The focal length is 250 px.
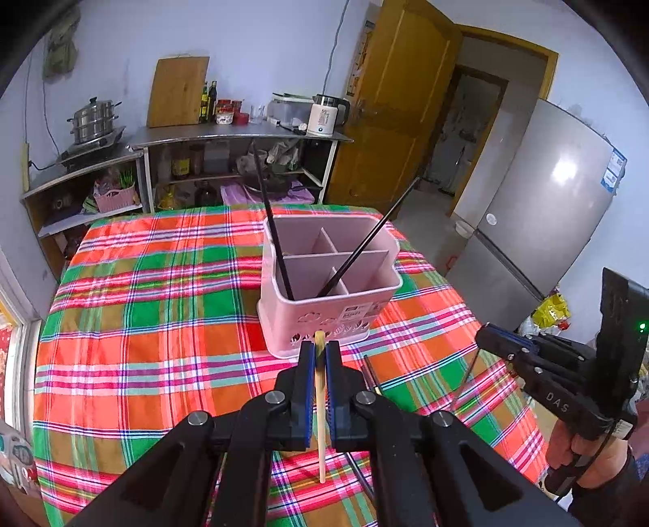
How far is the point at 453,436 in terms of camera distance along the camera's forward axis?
0.056 meters

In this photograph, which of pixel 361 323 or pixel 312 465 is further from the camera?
pixel 361 323

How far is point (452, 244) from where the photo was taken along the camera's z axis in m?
2.256

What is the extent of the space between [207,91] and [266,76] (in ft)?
1.265

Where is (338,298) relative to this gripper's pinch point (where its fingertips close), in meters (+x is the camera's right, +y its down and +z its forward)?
(0.017, -0.020, 0.114)

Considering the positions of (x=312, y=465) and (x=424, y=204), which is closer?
(x=312, y=465)

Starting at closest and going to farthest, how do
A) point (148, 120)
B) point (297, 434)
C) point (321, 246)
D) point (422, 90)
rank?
point (297, 434) < point (321, 246) < point (148, 120) < point (422, 90)

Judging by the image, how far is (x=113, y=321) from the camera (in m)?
0.253

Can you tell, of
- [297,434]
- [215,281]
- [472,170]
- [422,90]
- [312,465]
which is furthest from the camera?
[472,170]

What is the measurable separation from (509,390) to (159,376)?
1.739 ft

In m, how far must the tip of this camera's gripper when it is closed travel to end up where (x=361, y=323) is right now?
0.195

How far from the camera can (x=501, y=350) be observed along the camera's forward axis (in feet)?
0.522

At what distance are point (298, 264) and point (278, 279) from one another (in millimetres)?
26

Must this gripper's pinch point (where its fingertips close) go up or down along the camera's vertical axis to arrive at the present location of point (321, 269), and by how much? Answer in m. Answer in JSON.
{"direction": "up", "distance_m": 0.050}

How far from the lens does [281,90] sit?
1236mm

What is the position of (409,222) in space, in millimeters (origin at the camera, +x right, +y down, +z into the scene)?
(875, -609, 2321)

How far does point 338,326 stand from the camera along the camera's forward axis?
11.66 inches

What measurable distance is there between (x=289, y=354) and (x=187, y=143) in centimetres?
141.7

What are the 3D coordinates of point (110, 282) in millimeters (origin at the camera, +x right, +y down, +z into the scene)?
(-335, -1, 291)

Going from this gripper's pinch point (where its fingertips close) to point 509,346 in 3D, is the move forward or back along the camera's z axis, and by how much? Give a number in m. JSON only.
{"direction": "forward", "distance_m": 0.024}

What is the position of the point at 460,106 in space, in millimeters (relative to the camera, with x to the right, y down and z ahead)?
(1972, -2520, 2456)

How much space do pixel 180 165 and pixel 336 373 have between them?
1.540 m

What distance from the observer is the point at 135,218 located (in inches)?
16.73

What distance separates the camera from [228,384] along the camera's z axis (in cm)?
25.4

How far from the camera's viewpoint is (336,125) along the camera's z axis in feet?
3.912

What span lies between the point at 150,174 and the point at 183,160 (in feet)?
1.098

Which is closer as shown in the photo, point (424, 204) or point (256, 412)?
point (256, 412)
